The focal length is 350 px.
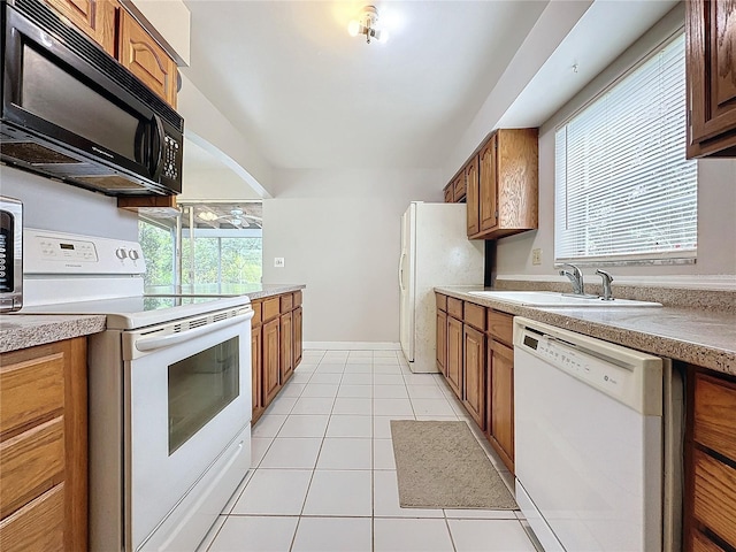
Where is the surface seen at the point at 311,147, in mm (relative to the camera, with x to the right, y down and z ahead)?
(-658, -1483, 4051)

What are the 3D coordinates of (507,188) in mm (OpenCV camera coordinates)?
(1094, -689, 2742)

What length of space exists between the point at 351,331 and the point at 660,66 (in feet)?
12.8

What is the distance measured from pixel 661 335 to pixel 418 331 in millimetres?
2923

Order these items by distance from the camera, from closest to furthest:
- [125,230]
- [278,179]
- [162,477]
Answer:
[162,477]
[125,230]
[278,179]

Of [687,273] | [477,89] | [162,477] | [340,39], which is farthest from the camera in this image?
[477,89]

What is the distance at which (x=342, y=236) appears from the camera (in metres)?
4.77

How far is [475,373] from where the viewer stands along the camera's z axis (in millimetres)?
2203

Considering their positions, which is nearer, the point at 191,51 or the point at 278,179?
the point at 191,51

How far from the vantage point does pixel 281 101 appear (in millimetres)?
2980

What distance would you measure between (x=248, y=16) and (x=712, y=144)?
7.26 ft

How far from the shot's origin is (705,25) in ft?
3.16

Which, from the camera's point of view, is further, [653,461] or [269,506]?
[269,506]

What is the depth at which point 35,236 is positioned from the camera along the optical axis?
1273 millimetres

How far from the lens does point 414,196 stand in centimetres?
477

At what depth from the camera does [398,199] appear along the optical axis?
15.6 feet

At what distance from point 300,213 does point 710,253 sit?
4.16 meters

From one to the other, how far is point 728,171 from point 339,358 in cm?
367

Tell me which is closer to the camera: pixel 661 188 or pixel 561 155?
pixel 661 188

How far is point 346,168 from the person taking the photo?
15.6ft

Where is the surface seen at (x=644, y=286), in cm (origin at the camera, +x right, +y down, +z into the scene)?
(129, 5, 164)

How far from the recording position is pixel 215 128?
3.09m

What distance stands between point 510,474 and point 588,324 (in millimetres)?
1181
